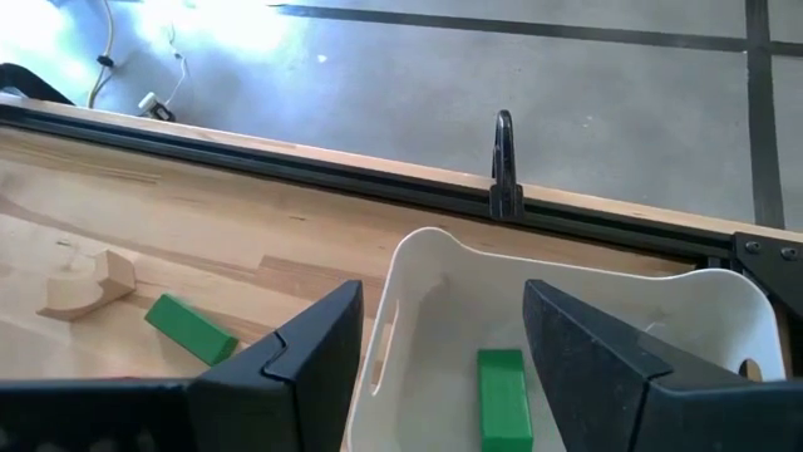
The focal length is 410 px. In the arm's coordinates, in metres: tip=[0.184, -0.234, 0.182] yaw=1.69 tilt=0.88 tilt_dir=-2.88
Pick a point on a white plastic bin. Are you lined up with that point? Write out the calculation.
White plastic bin: at (414, 271)
Spot straight below the gripper: (472, 392)
Gap right in the image ≈ -0.032 m
Gap up in the image ≈ 0.071 m
Image right, in the arm's axes = (cos(yaw), sin(yaw)) = (cos(1.69), sin(1.69)) = (-0.119, 0.993)
Image up, in the arm's axes = (-sin(yaw), cos(yaw)) = (-0.993, -0.119)
Move = gap right × image right + gap up × image up = -0.032 × (-0.119, 0.993) + 0.071 × (-0.993, -0.119) = (-0.067, -0.040) m
Target = tip + move = (0.184, -0.234) + (-0.067, -0.040) = (0.117, -0.274) m
Length of the move = √((-0.067)² + (-0.040)²) = 0.078 m
Lined up (within 0.02 m)? 0.078 ≥ 0.02, so no
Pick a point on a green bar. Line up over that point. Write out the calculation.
Green bar: at (503, 396)
Spot straight below the gripper: (472, 392)
Gap right in the image ≈ 0.021 m
Gap up in the image ≈ -0.004 m
Image right, in the arm's axes = (cos(yaw), sin(yaw)) = (cos(1.69), sin(1.69)) = (-0.119, 0.993)
Image up, in the arm's axes = (-sin(yaw), cos(yaw)) = (-0.993, -0.119)
Move = gap right × image right + gap up × image up = 0.021 × (-0.119, 0.993) + (-0.004) × (-0.993, -0.119) = (0.001, 0.021) m
Target = tip + move = (0.184, -0.234) + (0.001, 0.021) = (0.185, -0.213) m
Length of the move = √(0.001² + 0.021²) = 0.021 m
Lined up before moving (within 0.02 m)? 0.021 ≥ 0.02, so no
